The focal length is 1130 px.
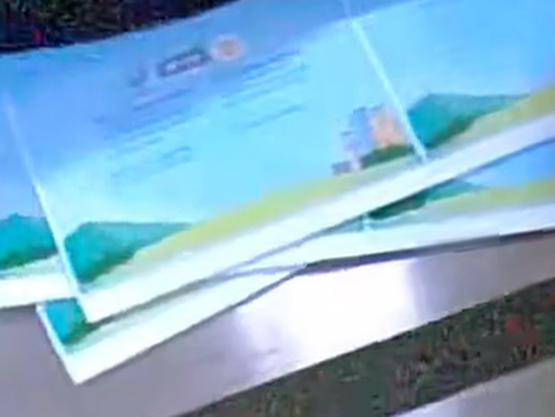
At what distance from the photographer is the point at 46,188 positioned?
1.551ft

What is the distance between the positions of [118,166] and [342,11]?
12.1 cm

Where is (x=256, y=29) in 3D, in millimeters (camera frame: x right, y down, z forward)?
(-9, -79, 502)

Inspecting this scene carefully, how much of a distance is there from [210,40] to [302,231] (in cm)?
9.8

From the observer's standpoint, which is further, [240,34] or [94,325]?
[240,34]

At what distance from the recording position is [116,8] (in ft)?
1.611

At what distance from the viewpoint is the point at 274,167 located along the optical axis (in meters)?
0.478

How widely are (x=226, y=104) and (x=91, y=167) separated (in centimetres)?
6.4

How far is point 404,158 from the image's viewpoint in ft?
1.567

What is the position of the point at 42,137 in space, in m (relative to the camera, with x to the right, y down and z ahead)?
(-0.099, -0.030, 0.479)

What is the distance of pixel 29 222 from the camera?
0.469 meters

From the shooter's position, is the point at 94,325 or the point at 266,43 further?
the point at 266,43

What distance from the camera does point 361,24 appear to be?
501 mm

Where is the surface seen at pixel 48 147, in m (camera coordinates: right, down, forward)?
(-0.096, -0.026, 0.478)

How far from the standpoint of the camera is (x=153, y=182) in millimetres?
478

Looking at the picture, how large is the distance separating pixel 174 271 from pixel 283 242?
0.047m

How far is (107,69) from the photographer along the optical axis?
491 millimetres

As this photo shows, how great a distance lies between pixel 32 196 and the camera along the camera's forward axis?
1.547 feet

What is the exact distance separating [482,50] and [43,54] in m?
0.191

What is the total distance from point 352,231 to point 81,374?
0.124m
